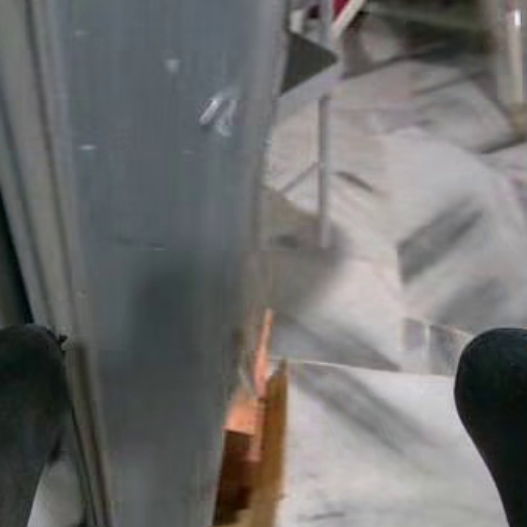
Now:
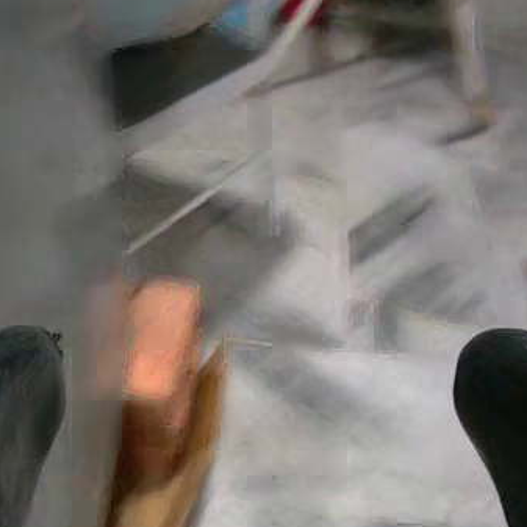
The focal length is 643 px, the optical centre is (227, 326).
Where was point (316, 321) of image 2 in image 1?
[372, 341]
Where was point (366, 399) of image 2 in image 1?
[429, 426]
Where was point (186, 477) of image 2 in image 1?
[256, 512]
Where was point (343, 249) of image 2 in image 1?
[393, 264]
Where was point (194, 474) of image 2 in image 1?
[264, 509]
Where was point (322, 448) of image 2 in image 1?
[388, 478]
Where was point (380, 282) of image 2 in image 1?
[433, 300]
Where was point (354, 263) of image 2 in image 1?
[405, 279]
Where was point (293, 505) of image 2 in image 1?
out of view
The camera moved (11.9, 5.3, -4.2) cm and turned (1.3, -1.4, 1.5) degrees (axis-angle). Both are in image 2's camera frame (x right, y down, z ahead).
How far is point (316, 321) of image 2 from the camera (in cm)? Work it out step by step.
Match in image 1: (372, 341)
Lens distortion: small
Corrected for the turn = (372, 341) rotated by (-1.3, 1.4, -1.5) degrees = (389, 352)
Disparity in x = 389 − 316 = 73 px
Pixels from centre = 389 − 227 = 162 px
Depth = (focal length × move right − pixels from centre × move ahead) ÷ disparity = (643 × 11.9 − 162 × (-4.2)) ÷ 73 = (7651.7 − (-680.4)) ÷ 73 = 8332.1 ÷ 73 = 114.1 cm
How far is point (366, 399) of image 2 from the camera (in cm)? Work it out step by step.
Match in image 1: (429, 426)
Lens distortion: small
Corrected for the turn = (429, 426) rotated by (-1.3, 1.4, -1.5) degrees = (450, 436)
Disparity in x = 450 − 366 = 84 px
Pixels from centre = 450 − 227 = 223 px
Depth = (focal length × move right − pixels from centre × move ahead) ÷ disparity = (643 × 11.9 − 223 × (-4.2)) ÷ 84 = (7651.7 − (-936.6)) ÷ 84 = 8588.3 ÷ 84 = 102.2 cm
